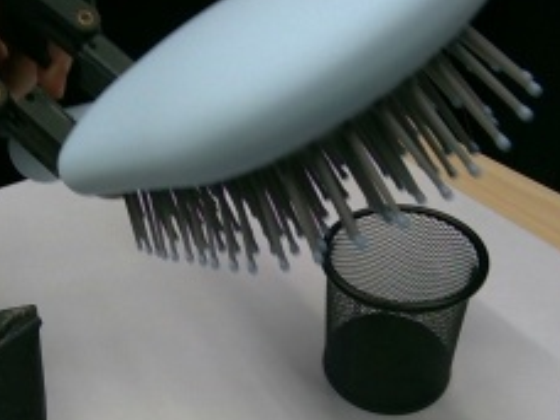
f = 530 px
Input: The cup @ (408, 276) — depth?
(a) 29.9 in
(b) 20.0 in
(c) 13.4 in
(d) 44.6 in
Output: c
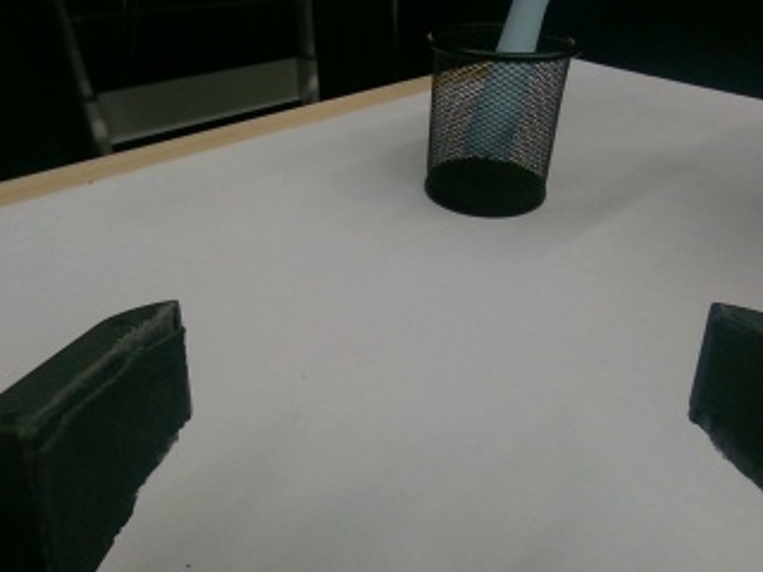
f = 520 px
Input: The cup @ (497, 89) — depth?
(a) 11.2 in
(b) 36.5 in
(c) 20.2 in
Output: a
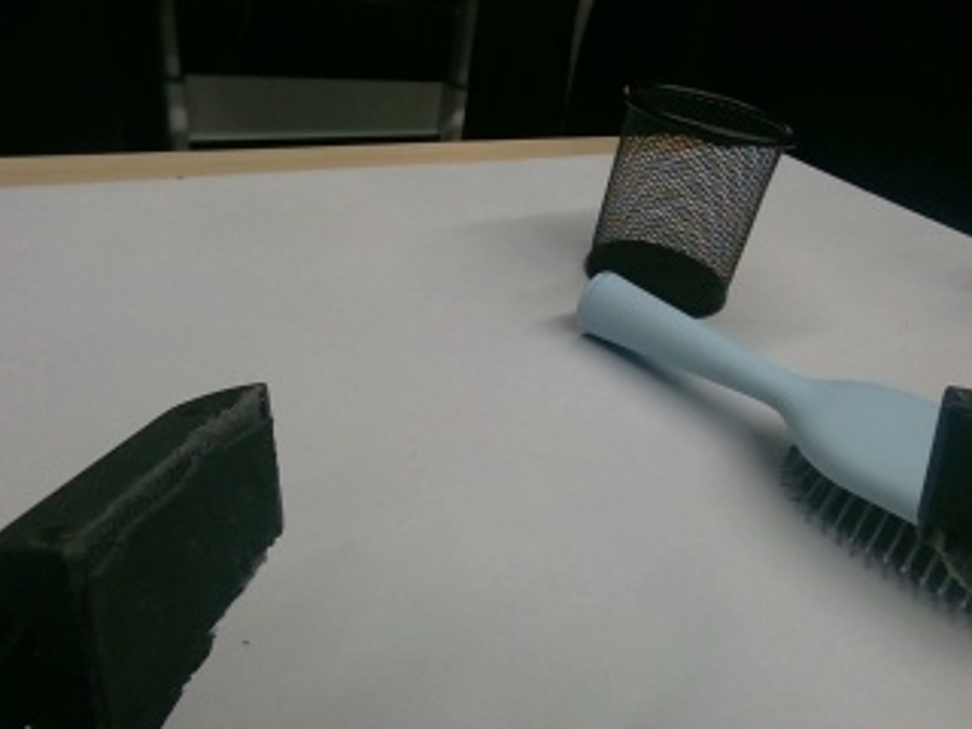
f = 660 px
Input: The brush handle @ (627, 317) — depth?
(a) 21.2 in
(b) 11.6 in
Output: b
